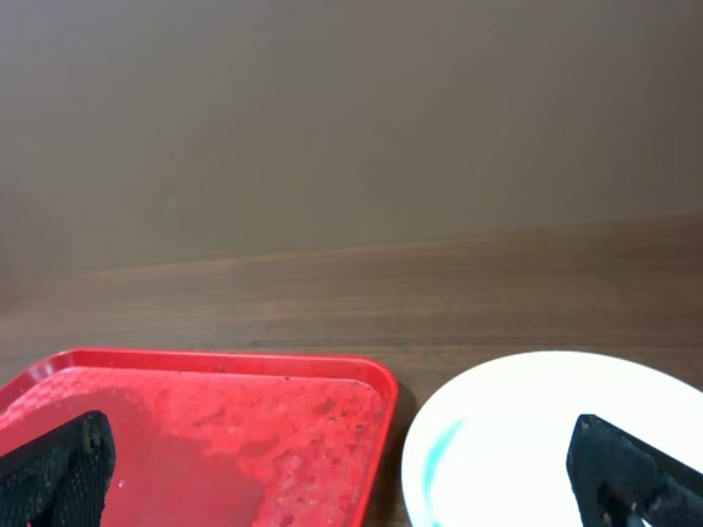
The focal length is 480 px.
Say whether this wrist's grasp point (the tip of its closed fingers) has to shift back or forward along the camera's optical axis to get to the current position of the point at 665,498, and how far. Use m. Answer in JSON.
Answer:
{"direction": "back", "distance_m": 0.026}

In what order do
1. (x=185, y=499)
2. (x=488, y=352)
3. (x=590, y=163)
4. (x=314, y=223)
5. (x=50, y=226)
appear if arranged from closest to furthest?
(x=185, y=499)
(x=488, y=352)
(x=590, y=163)
(x=314, y=223)
(x=50, y=226)

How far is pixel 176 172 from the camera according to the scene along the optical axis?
663mm

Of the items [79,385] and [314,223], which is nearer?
[79,385]

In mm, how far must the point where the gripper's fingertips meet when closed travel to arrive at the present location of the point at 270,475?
259

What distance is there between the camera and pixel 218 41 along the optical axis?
1.852 feet

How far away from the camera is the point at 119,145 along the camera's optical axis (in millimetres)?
662

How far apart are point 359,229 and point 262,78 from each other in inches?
8.88

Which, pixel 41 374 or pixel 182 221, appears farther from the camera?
pixel 182 221

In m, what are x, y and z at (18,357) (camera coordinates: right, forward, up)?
(-0.400, 0.557, -0.113)

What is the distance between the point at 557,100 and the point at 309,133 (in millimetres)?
287

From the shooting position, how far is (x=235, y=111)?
0.602m

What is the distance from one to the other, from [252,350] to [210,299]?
153 mm

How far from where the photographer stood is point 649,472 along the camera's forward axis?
0.072 metres

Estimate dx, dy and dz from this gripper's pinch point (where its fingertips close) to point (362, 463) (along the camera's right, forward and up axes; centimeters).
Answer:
(0.9, 22.2, -9.9)

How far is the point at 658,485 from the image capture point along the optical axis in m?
0.070

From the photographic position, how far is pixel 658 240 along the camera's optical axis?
19.90 inches

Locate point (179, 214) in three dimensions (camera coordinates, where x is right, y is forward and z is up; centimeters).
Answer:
(-25.5, 69.5, 7.2)

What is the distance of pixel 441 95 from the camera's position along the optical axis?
1.776 feet

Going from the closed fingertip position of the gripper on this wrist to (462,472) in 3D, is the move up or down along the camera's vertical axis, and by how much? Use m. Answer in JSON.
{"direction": "down", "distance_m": 0.094}

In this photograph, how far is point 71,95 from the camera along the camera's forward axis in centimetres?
64.2

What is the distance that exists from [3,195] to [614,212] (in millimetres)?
896

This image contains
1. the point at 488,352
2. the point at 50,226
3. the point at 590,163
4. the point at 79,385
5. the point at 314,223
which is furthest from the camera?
the point at 50,226

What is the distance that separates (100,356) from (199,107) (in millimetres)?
330

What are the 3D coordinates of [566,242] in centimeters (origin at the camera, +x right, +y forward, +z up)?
(24.2, 54.2, 2.4)

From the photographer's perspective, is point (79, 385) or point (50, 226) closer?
point (79, 385)

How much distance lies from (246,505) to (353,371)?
0.132 metres
